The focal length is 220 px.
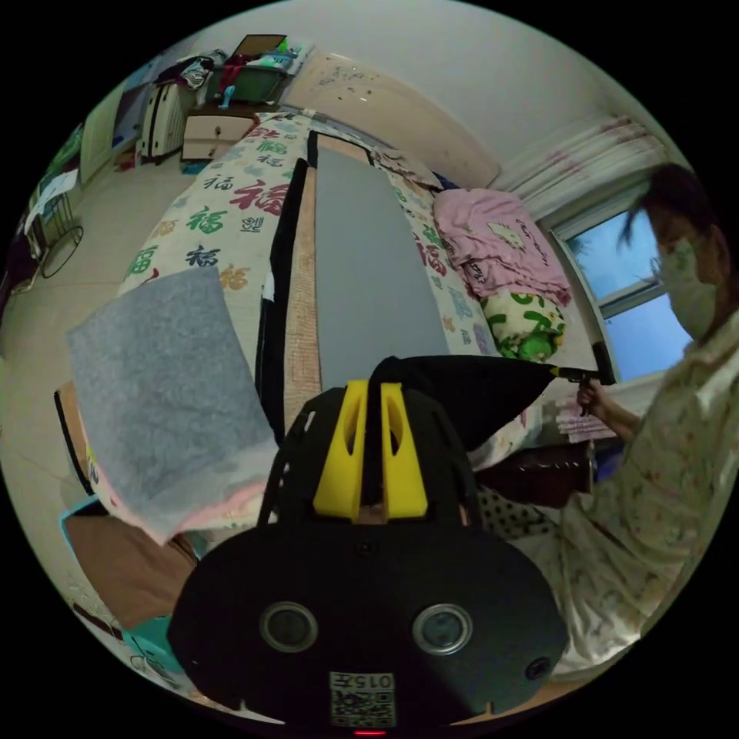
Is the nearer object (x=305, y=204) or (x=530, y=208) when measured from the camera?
(x=305, y=204)

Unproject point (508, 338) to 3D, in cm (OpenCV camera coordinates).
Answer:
(61.3, -16.9, 86.1)

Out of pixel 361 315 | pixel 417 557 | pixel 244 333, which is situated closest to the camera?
pixel 417 557

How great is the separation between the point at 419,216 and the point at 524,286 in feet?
2.104

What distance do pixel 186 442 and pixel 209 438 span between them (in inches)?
1.32

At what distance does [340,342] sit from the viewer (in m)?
0.463

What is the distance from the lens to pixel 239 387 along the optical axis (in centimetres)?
28.5

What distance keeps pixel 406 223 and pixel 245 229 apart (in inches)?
26.82

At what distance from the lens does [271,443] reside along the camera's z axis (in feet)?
0.947

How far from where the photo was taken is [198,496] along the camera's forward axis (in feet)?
0.695

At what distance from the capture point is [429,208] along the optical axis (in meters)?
1.047

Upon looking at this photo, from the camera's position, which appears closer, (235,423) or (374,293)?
(235,423)

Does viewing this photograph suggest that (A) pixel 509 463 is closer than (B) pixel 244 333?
No

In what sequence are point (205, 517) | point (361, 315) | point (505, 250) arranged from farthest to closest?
point (505, 250) → point (361, 315) → point (205, 517)

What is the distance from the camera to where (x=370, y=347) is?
50.3 centimetres

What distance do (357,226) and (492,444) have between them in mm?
901

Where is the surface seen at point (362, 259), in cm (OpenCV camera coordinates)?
(-3.1, -33.7, 57.8)

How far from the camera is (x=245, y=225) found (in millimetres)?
404

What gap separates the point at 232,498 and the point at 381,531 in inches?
12.66

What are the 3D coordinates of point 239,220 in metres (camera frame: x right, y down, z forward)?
(-0.341, -0.395, 0.401)

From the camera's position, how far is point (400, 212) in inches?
32.00

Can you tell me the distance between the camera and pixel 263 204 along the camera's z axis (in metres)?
0.441

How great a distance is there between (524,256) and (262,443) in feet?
4.300
